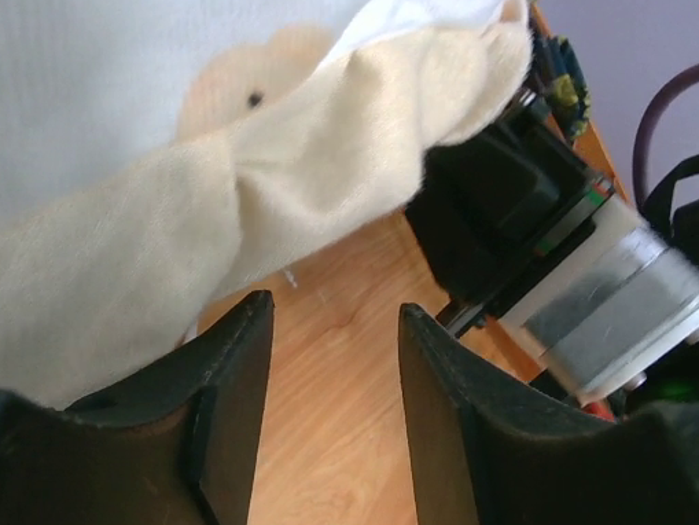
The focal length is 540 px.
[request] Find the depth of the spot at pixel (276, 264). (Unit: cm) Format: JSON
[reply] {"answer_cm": 11.4}
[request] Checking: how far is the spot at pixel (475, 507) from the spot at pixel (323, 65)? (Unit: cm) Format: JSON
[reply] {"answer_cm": 7.9}
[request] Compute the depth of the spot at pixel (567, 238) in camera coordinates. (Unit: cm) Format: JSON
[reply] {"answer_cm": 17.6}
